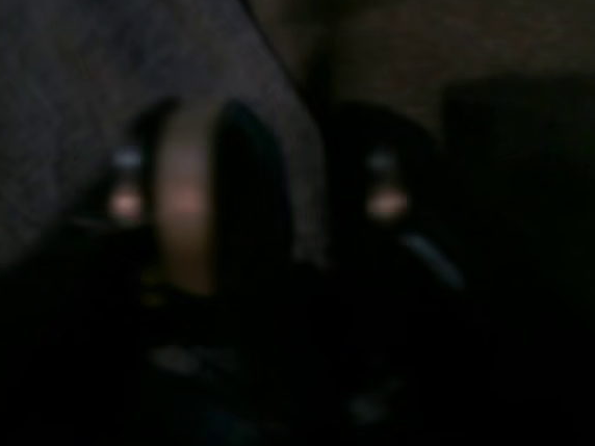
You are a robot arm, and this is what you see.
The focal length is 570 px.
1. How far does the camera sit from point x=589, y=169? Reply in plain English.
Somewhere near 98 millimetres.
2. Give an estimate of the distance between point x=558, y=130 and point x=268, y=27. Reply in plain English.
Estimated: 54 millimetres.
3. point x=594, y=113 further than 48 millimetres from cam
Yep.
